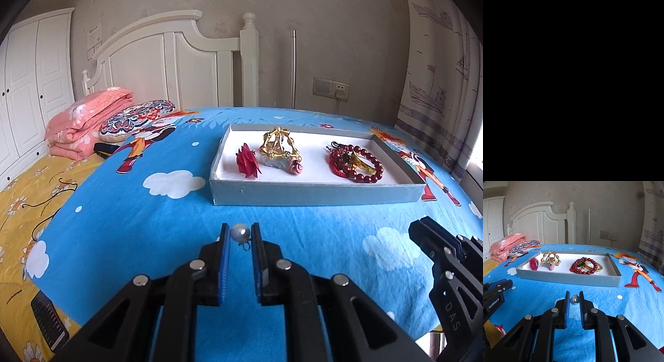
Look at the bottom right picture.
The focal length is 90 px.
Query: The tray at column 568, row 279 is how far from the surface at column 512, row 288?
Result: 0.160 m
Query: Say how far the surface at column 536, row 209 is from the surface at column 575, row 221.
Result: 0.603 m
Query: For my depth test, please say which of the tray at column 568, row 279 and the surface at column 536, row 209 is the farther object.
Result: the surface at column 536, row 209
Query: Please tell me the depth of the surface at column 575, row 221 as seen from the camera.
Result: 0.810 m
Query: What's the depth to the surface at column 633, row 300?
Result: 0.151 m
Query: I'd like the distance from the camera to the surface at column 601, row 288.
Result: 0.196 m
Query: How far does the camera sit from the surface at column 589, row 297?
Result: 0.173 m
